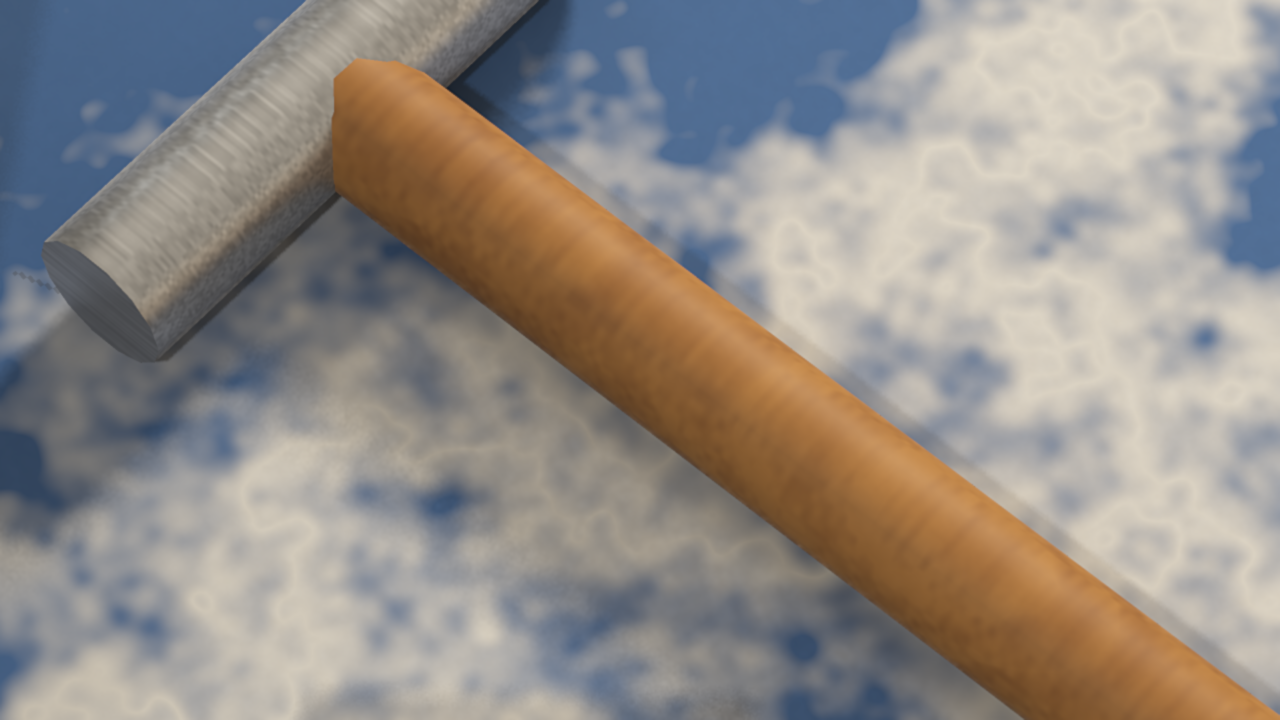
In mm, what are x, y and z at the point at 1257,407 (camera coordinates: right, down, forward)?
(103, 8, 895)

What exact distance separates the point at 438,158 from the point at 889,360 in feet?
0.271

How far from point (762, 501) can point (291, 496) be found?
7.9cm

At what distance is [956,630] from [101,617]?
0.458ft

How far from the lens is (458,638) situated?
874 millimetres

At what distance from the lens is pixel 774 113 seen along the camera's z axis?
0.924 metres

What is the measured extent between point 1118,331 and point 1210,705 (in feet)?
0.283

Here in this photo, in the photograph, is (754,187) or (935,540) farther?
(754,187)

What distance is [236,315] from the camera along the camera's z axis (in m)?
0.904

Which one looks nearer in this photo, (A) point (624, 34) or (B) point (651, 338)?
(B) point (651, 338)

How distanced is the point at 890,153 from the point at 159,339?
13.1cm

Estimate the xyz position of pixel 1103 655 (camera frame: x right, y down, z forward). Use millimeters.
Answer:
(73, 46, 844)

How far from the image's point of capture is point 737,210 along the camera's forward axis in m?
0.914

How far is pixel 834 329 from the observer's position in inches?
35.54

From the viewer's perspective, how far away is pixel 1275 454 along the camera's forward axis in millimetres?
891

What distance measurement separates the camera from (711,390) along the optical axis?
86.9cm

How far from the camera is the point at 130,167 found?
2.931ft

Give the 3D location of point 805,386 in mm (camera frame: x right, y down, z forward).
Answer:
(27, 4, 869)

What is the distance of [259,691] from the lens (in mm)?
869

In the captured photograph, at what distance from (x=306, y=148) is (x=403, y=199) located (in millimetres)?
18
